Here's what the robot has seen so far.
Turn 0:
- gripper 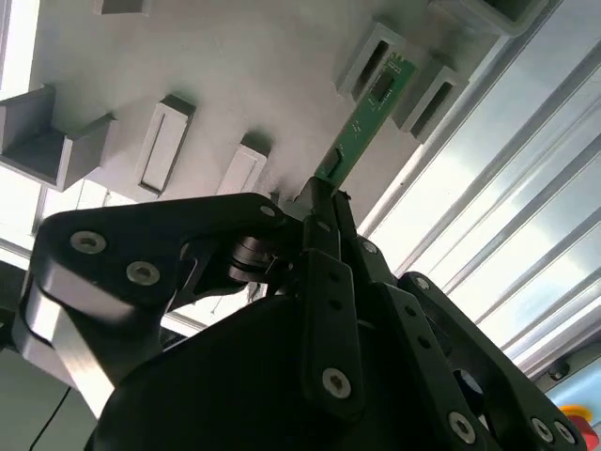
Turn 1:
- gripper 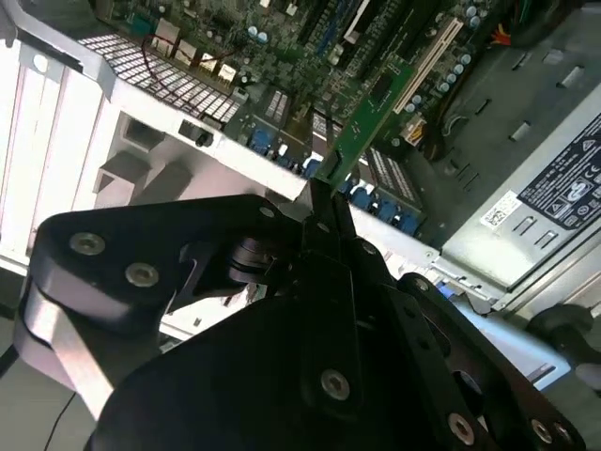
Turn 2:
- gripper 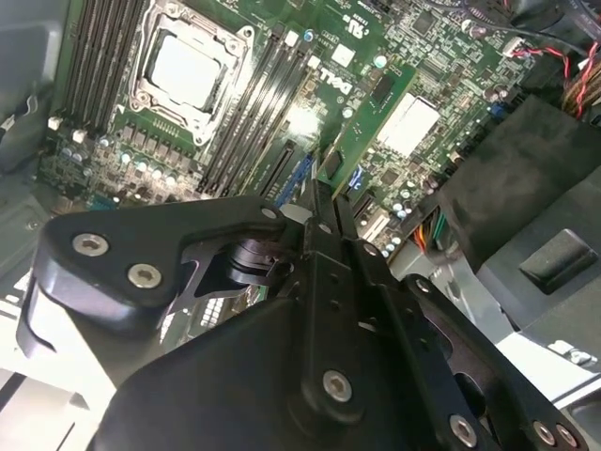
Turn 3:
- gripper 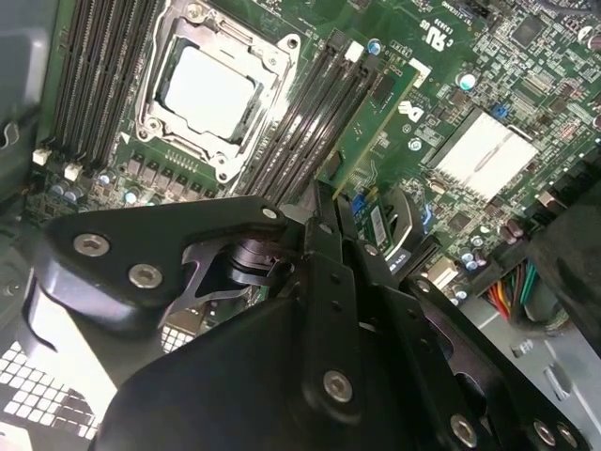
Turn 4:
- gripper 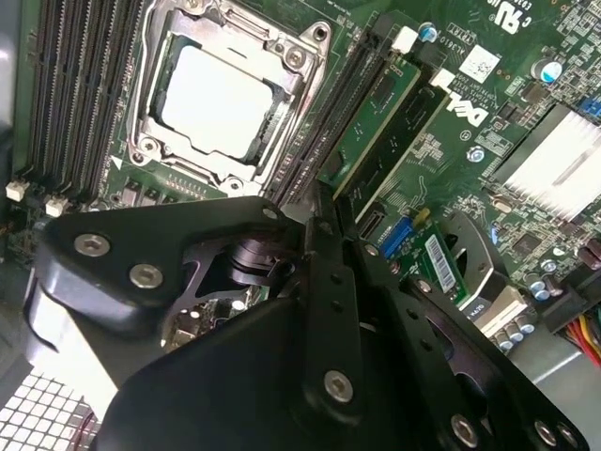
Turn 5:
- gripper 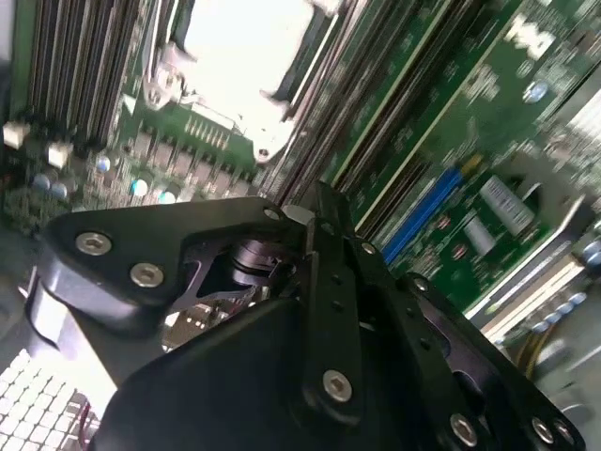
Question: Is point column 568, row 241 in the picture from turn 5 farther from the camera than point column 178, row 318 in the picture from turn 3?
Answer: No.

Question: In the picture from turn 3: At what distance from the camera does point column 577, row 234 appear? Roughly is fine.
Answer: 20 cm.

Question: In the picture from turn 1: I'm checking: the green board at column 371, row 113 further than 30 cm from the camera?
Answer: No.

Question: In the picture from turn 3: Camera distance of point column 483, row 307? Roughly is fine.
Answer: 27 cm.

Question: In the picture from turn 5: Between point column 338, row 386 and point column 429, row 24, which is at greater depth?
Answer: Point column 429, row 24.

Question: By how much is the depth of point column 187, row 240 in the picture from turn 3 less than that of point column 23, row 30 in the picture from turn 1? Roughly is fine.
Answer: 11 cm.

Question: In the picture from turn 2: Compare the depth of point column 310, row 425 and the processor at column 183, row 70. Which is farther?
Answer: The processor at column 183, row 70.

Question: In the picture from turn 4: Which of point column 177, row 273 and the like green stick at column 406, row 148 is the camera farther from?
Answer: The like green stick at column 406, row 148.

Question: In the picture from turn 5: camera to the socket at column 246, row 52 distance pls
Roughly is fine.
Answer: 15 cm.

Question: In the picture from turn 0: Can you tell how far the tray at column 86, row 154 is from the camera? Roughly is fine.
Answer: 20 cm.

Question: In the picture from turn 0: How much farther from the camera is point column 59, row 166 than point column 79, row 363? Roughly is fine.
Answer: 13 cm.

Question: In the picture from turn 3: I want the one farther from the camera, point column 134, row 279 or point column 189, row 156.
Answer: Point column 189, row 156.

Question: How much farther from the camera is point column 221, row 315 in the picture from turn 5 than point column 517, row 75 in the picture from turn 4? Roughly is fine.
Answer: 6 cm.

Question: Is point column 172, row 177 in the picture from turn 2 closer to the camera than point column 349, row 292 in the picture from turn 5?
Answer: No.

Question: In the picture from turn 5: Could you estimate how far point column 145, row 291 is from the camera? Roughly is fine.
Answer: 7 cm.

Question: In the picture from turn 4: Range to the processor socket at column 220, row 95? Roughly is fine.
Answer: 17 cm.

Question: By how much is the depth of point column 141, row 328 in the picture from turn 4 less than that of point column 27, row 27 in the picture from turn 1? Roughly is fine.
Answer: 13 cm.

